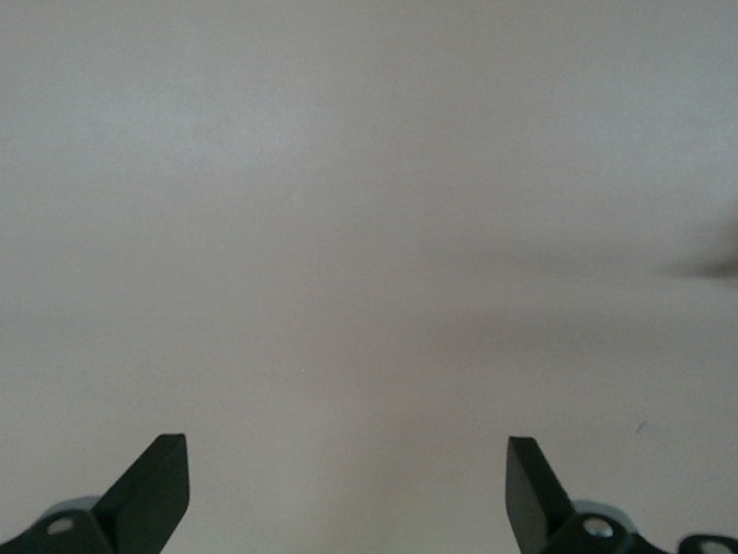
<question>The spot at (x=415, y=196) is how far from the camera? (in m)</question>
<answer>Around 0.61 meters.</answer>
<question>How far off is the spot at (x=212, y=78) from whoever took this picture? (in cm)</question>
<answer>Maybe 59 centimeters.</answer>
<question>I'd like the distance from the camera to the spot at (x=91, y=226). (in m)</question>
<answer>Its depth is about 0.62 meters.</answer>
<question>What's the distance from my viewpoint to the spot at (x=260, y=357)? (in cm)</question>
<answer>I'd estimate 65 centimeters.</answer>
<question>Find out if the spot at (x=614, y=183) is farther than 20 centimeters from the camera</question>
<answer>Yes</answer>
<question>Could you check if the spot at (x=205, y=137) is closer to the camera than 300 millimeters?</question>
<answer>No</answer>
